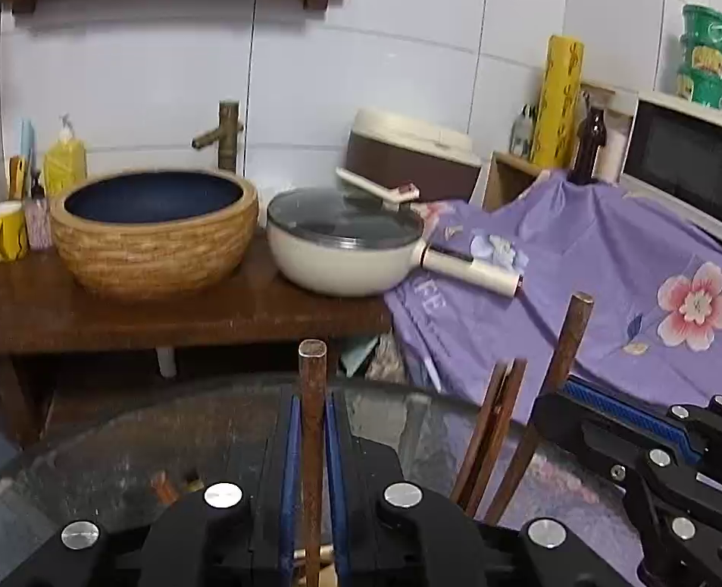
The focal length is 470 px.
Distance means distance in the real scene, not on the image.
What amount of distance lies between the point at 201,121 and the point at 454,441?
85.5 centimetres

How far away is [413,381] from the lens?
822 mm

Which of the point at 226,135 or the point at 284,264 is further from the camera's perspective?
the point at 226,135

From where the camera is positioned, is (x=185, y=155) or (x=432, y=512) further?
(x=185, y=155)

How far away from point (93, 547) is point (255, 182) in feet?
3.568

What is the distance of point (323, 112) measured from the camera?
1.056 m

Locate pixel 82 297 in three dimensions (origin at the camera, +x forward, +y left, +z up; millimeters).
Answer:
(696, 476, -9)

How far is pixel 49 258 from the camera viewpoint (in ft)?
2.606

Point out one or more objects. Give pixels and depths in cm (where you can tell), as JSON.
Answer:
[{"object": "dark wooden utensil handle", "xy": [312, 382], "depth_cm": 11.4}, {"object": "purple flowered cloth", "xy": [657, 321], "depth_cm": 74.3}, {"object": "cream pan", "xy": [346, 246], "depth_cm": 72.9}, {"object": "round dark glass desk", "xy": [134, 473]}, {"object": "woven basin", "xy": [157, 238], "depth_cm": 63.0}]

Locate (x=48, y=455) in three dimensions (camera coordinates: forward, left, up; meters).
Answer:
(0.407, 0.341, -0.183)

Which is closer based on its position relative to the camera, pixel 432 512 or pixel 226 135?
pixel 432 512

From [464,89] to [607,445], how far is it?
1203mm

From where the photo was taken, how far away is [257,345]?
86.1 cm

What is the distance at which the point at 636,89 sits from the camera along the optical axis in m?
0.954

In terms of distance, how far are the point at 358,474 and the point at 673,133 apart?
106.4 centimetres

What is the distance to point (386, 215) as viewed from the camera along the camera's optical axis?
2.755 feet

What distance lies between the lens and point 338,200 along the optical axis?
0.877 m

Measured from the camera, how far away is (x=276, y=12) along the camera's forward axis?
0.900 meters
